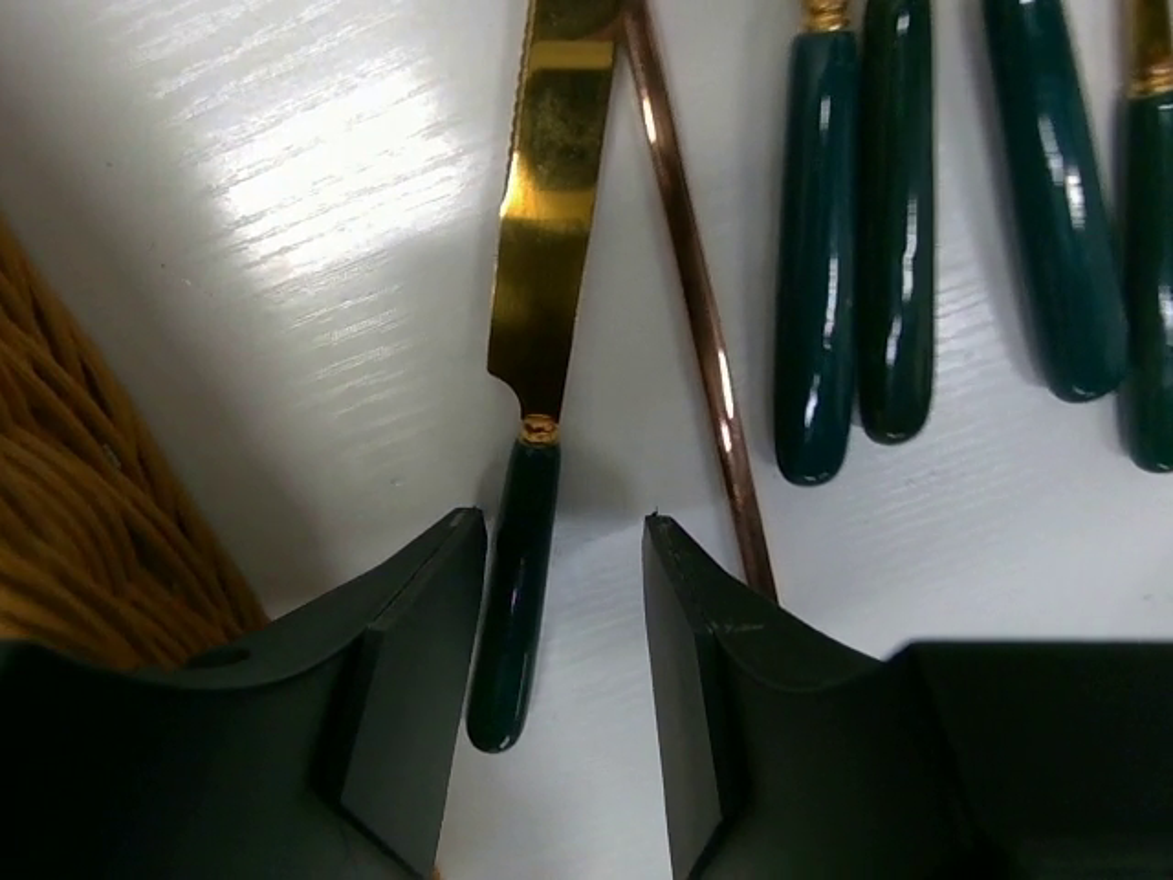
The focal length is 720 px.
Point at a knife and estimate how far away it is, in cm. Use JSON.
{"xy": [569, 59], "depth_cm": 11.8}
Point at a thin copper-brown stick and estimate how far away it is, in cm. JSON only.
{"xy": [693, 264], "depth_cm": 13.6}
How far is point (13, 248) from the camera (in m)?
0.117
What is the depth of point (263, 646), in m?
0.079
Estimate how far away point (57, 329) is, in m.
0.120
